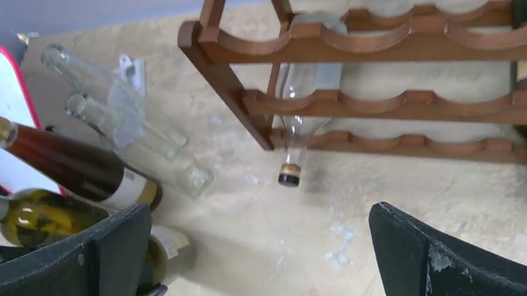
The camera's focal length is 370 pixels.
Question: The wine bottle at (84, 168) stays where it is. Does the scalloped rail at (522, 108) need to be moved left or right to reach it?
Answer: Left.

Question: If the robot picked up the wine bottle at (84, 168), which way would it have to carry it in the image to reach the scalloped rail at (522, 108), down or up?
Answer: Up.

